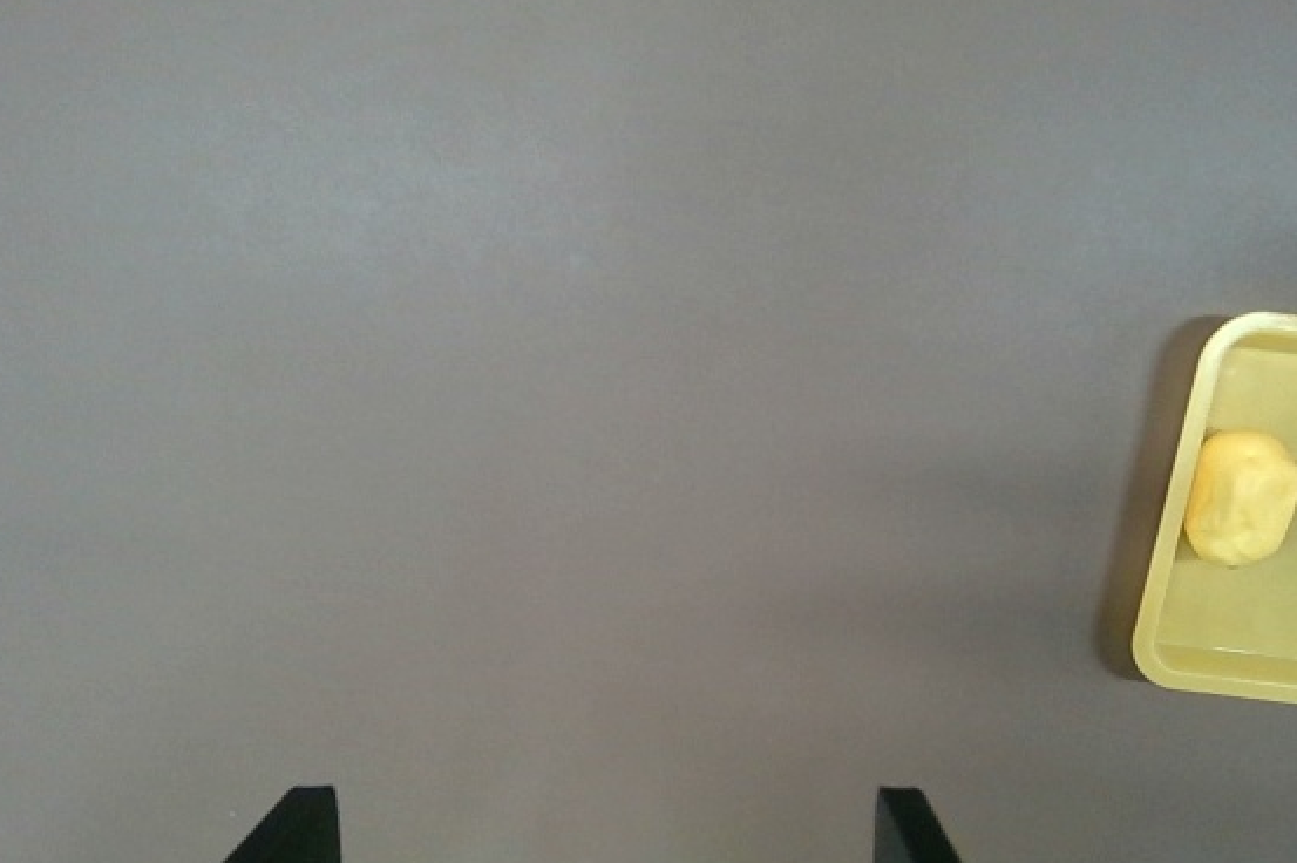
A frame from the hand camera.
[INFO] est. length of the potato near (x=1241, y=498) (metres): 0.090
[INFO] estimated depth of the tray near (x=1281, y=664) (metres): 0.640
